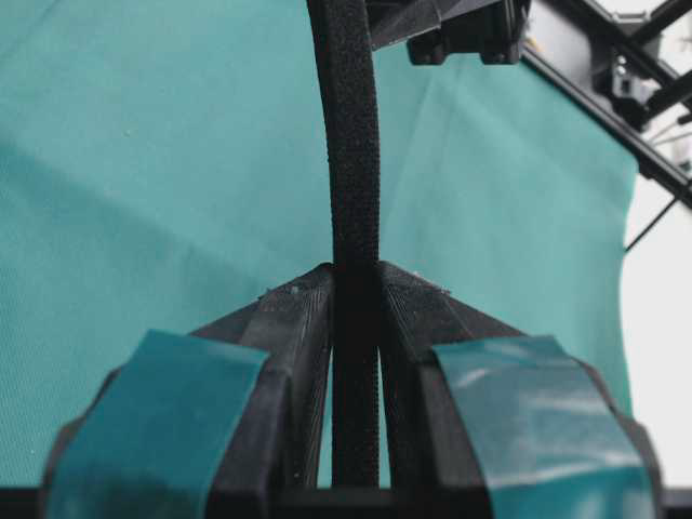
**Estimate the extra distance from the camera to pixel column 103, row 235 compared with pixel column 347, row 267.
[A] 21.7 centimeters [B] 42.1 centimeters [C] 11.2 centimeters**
[A]

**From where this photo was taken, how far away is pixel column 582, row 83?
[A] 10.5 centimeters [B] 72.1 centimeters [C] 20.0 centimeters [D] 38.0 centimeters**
[B]

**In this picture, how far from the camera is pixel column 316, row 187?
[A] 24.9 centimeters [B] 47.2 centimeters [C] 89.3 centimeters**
[B]

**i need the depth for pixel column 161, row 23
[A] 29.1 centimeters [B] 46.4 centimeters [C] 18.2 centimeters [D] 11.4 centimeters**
[B]

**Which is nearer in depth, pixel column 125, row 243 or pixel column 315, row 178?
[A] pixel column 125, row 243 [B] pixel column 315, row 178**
[A]

